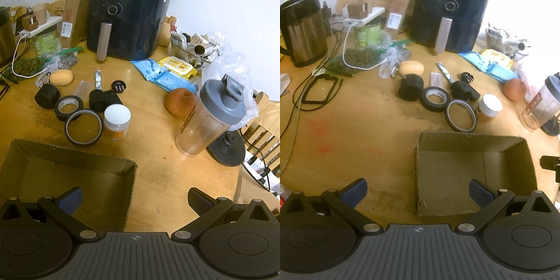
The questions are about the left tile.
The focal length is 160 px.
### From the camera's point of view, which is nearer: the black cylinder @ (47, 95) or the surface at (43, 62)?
Should be the black cylinder @ (47, 95).

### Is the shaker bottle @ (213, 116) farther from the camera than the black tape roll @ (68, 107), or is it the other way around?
The black tape roll sits farther back.

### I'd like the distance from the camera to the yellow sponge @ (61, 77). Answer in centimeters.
Its depth is about 38.2 cm.

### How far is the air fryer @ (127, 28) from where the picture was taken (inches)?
Estimated at 16.2 in.

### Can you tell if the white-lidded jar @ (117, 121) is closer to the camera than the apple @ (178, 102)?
yes

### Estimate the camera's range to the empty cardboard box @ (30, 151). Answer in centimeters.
26.1 cm or so.

